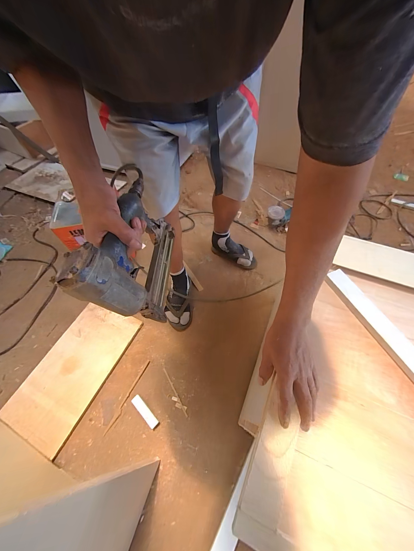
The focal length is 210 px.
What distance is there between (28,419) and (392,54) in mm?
1031

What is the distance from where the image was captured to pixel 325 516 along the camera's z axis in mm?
287

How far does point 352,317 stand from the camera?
1.399 feet

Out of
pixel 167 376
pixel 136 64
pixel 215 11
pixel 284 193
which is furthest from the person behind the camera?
pixel 284 193

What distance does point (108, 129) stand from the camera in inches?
16.98

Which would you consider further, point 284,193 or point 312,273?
point 284,193

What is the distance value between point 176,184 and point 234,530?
2.085 feet

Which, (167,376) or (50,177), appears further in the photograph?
(50,177)

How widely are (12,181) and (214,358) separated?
5.958 feet

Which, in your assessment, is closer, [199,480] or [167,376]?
[199,480]

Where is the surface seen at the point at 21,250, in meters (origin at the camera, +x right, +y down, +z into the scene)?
(-0.935, -0.127, 1.075)

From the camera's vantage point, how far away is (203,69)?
0.247 m

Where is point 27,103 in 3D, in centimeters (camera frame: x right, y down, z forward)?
(-132.1, -126.7, 156.6)

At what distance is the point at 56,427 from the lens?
25.13 inches

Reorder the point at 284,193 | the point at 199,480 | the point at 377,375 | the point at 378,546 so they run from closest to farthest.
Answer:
1. the point at 378,546
2. the point at 377,375
3. the point at 199,480
4. the point at 284,193

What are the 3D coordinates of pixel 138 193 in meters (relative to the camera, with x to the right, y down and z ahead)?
(-0.120, -0.142, 0.370)

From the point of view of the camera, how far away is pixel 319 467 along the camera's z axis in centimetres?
31.5

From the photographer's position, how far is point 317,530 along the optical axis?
278 millimetres

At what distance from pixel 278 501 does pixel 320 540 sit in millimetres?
63

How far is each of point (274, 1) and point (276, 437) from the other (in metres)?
0.489

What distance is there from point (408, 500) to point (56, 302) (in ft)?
3.602

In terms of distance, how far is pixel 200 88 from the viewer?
10.86 inches

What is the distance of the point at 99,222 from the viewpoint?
286 mm
